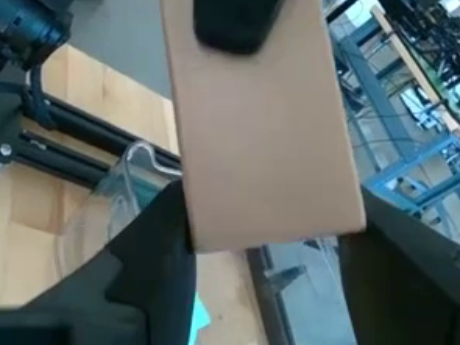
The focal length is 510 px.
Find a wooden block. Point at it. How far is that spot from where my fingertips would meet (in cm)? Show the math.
Where the fingertips would meet: pixel (258, 221), depth ≈ 10.9 cm
Wooden block: pixel (270, 181), depth ≈ 9.6 cm
Forward = object depth - fingertip depth = 9.6 - 10.9 = -1.3 cm
Right of the fingertips ≈ 0.1 cm
Down from the fingertips ≈ -1.0 cm
Distance = sqrt(forward^2 + right^2 + down^2) = sqrt((-1.3)^2 + 0.1^2 + (-1.0)^2) = 1.6 cm
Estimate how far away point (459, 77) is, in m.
3.286
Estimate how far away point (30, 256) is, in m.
0.381
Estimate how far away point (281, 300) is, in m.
0.555
